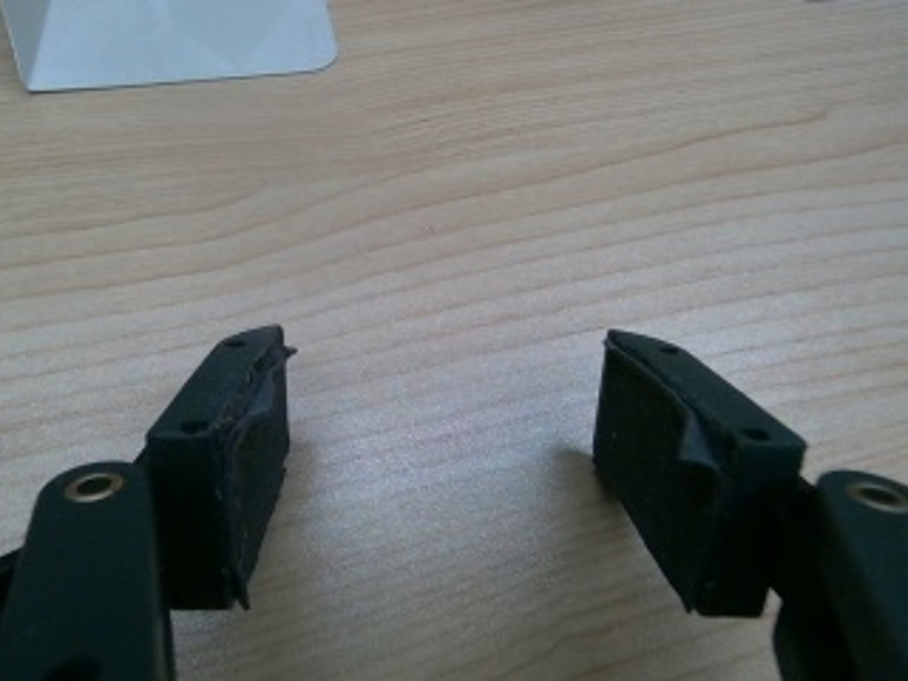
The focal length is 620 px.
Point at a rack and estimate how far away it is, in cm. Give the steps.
Position in the image: (165, 35)
Edge pixels: (12, 46), (336, 46)
Size in pixels = 336 − 12 = 324 px
Real size ≈ 8.8 cm
Distance from the camera = focal length × real size / size in pixels = 620 × 8.8 / 324 = 16.8 cm
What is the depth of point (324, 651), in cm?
9.0
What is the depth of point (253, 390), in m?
0.08
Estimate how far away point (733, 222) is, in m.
0.14
